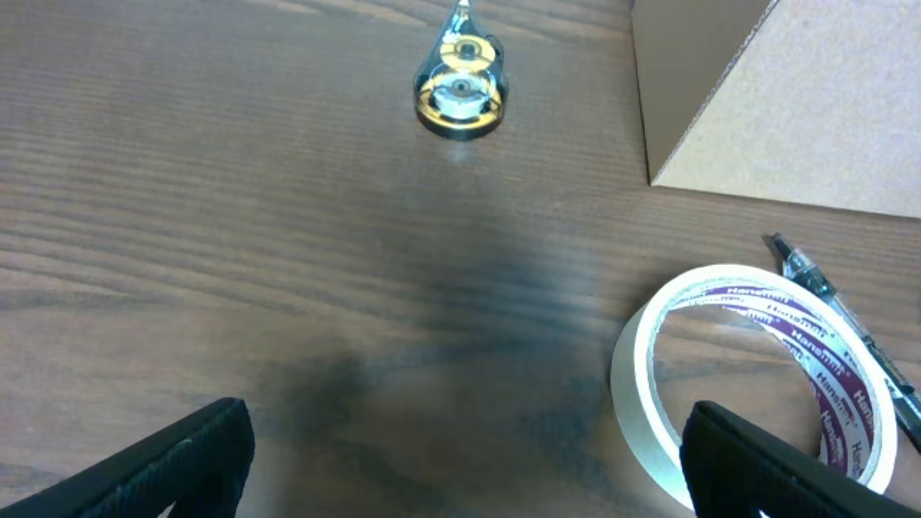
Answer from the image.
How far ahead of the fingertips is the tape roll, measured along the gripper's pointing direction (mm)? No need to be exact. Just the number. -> 88
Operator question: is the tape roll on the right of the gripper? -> yes
